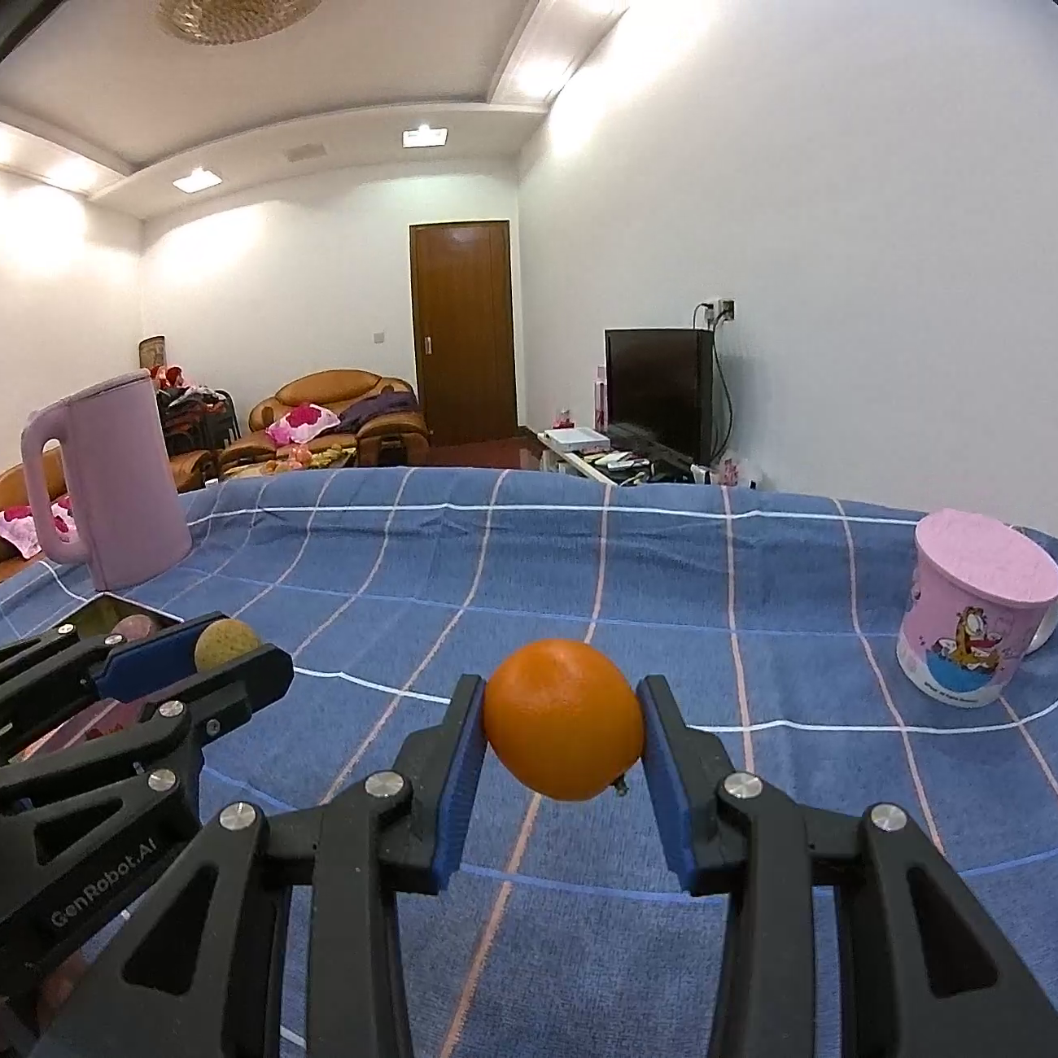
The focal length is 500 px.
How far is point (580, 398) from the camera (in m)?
2.992
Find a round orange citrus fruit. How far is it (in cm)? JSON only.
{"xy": [563, 718], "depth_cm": 10.1}
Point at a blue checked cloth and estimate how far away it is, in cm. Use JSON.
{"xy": [396, 582], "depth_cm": 36.6}
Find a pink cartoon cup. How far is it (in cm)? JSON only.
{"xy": [984, 592], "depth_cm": 17.9}
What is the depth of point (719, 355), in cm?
154.5
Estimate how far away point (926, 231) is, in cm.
65.7
